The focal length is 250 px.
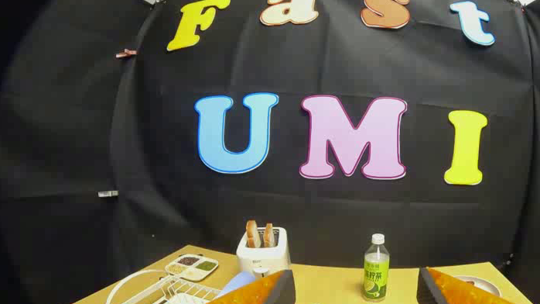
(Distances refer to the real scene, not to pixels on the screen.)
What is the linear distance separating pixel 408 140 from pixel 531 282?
0.87m

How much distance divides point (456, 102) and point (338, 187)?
0.54 metres

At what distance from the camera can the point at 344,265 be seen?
0.76 meters

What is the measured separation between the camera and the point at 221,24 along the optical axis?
94.5 cm

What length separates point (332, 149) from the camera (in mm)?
780

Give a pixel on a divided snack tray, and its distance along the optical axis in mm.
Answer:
[192, 266], 715 mm

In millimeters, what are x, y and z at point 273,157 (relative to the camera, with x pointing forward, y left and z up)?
(833, -11, -19)

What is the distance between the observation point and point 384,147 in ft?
2.42

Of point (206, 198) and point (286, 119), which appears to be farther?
point (206, 198)

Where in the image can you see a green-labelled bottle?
[377,267]

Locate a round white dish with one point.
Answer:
(479, 285)

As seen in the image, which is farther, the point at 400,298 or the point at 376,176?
the point at 376,176

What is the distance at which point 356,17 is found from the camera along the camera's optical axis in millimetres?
791

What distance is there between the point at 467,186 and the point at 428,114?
0.32 metres

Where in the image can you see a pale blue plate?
(237, 282)

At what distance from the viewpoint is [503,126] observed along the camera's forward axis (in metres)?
0.62

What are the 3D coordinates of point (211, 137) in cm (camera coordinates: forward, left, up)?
(89.9, 21.4, 5.9)

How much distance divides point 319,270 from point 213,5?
51.16 inches

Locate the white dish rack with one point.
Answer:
(147, 296)

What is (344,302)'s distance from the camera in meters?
0.51

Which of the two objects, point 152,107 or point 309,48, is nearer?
point 309,48

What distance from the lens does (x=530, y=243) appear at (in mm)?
516

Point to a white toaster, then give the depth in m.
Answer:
[262,255], 0.535 m
